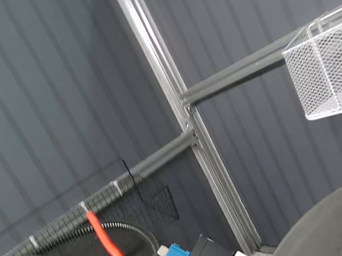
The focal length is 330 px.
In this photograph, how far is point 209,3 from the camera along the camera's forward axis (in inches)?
29.02

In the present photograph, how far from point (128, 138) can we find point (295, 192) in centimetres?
43.1

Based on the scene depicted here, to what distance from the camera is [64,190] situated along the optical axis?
0.737 m

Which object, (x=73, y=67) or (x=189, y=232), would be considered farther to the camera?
(x=189, y=232)

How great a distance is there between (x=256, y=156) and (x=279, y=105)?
0.164 metres

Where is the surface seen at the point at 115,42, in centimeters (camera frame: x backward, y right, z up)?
(-87.2, -14.0, 19.7)

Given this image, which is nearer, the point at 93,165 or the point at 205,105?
the point at 93,165

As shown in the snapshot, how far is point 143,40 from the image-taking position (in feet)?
2.961

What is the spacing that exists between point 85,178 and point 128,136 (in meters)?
0.148

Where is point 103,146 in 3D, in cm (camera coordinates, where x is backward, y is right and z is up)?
(-80.0, -16.4, -4.8)

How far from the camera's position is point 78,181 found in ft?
2.479

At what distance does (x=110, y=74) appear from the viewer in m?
0.849

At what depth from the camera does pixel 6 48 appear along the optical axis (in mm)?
739

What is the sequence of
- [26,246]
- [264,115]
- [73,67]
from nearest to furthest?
1. [26,246]
2. [264,115]
3. [73,67]

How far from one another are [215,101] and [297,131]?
231 mm

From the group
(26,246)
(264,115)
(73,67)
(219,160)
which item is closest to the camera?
(26,246)

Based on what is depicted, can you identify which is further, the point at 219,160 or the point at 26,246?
the point at 219,160

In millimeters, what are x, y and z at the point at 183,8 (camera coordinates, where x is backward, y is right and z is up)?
(-802, 30, 252)

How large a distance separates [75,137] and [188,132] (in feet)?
0.992

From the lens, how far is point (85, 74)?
2.677 ft

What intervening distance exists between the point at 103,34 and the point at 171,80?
0.654 ft

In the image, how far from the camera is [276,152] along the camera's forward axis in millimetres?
762

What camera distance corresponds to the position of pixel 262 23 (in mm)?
658
